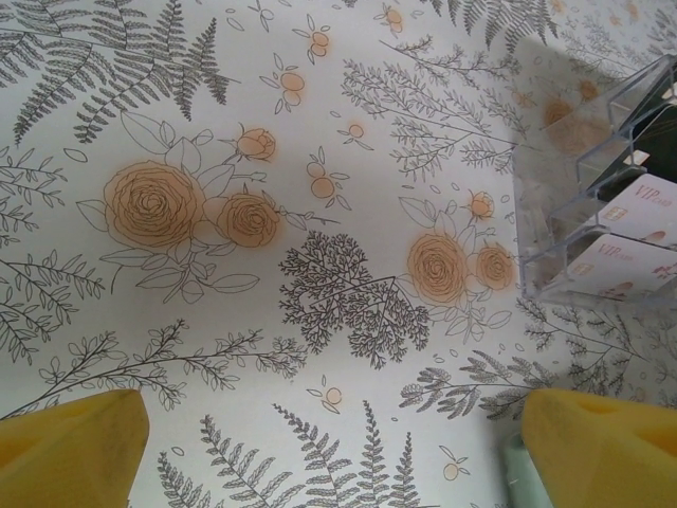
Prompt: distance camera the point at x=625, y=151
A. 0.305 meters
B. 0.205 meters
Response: B. 0.205 meters

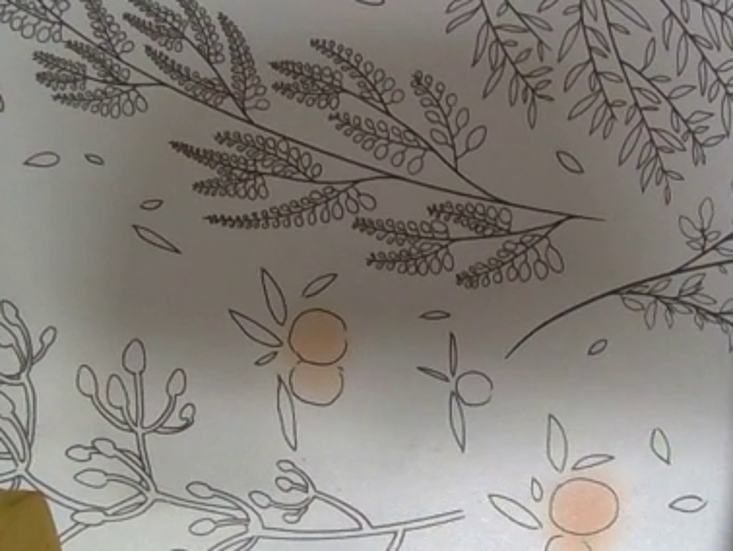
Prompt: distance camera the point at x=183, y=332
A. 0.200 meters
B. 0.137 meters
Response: B. 0.137 meters

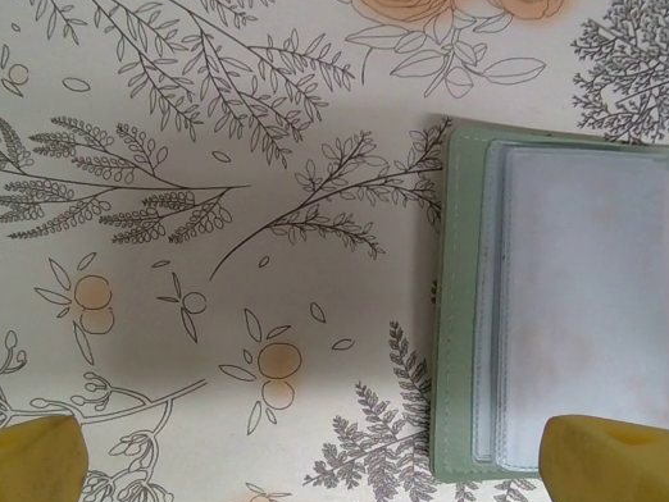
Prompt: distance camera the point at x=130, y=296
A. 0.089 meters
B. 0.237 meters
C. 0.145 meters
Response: C. 0.145 meters

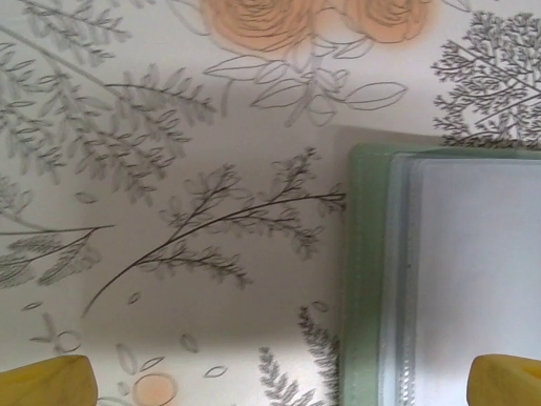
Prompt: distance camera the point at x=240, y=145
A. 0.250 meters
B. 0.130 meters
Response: B. 0.130 meters

